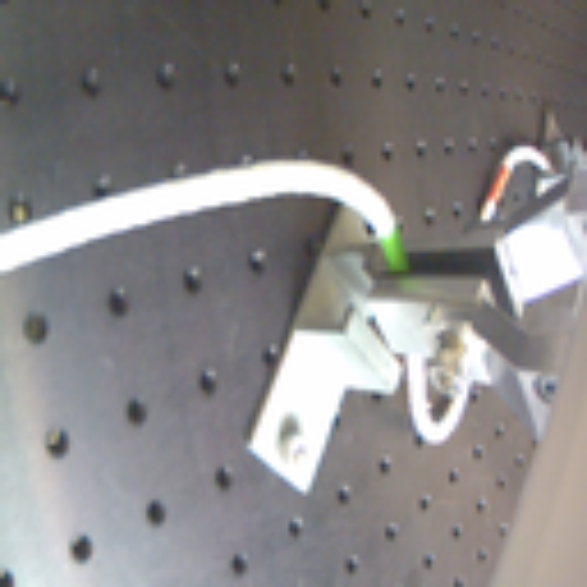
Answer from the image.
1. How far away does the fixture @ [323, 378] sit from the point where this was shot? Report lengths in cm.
17.5 cm.
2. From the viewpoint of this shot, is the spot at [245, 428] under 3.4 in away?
No.
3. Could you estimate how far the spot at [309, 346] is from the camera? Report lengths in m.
0.171 m.
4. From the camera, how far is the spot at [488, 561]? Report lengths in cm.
25.7 cm.
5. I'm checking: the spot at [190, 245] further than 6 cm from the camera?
Yes.
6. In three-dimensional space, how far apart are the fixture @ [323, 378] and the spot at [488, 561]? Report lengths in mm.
163 mm.
